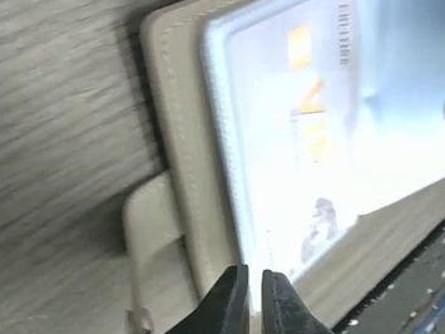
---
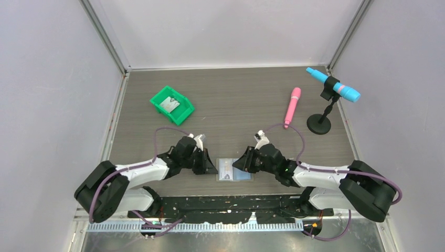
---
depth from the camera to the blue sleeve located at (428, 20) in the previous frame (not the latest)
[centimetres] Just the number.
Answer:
18.7
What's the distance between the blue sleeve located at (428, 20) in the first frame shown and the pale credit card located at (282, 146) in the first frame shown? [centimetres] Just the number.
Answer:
7.5
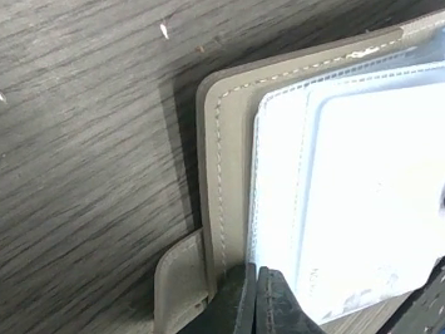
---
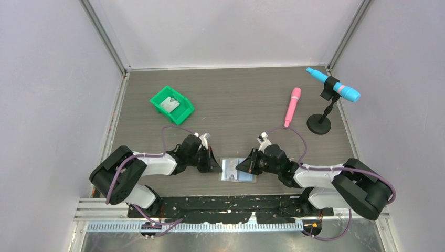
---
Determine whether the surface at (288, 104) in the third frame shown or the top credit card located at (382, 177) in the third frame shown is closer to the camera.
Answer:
surface at (288, 104) in the third frame shown
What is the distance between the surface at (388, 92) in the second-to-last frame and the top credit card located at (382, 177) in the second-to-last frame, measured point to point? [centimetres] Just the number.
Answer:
2.8
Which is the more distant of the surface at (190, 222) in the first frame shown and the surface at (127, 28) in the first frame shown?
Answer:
surface at (190, 222) in the first frame shown
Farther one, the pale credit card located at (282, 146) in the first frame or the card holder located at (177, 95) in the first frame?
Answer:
pale credit card
